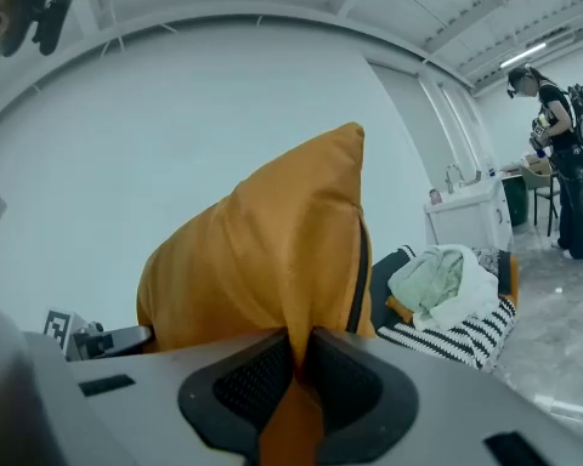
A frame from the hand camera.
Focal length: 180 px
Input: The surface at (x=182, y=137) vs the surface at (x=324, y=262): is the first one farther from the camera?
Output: Yes
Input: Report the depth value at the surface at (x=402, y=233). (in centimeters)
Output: About 114.4 cm
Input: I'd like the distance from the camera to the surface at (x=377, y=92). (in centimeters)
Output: About 129.6 cm
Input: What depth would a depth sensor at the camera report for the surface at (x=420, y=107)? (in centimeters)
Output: About 188.4 cm
